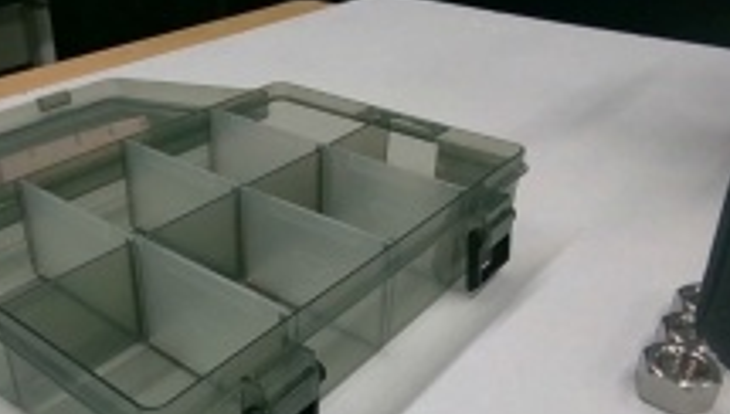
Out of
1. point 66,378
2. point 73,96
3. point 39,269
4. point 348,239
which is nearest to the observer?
point 66,378

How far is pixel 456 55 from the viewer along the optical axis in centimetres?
59.7

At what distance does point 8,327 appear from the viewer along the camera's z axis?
0.180 meters

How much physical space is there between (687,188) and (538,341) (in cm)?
16.8

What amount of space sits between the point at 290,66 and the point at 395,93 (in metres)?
0.094

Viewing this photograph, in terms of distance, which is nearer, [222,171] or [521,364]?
[521,364]

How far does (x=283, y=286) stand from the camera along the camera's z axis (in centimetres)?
26.2

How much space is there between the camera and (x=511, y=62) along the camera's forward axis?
58.4 centimetres

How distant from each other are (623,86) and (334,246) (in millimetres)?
368

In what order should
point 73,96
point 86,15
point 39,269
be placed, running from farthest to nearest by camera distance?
1. point 86,15
2. point 73,96
3. point 39,269

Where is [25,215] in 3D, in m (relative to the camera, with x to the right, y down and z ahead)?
(-0.120, 0.003, 0.249)

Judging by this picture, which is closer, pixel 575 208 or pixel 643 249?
pixel 643 249

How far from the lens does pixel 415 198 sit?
27.4cm

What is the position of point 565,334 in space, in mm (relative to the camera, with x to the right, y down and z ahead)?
(68, 44, 260)

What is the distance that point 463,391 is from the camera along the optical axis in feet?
0.750

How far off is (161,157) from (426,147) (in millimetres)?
113

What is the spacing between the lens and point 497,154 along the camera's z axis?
11.88 inches

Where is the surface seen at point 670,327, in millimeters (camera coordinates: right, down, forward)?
(101, 40, 257)

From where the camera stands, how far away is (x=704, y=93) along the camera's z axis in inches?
21.22

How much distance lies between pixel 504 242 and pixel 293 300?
8.3 cm

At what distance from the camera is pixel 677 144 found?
438mm

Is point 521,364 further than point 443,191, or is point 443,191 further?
point 443,191

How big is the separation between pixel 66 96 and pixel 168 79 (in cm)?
8.8
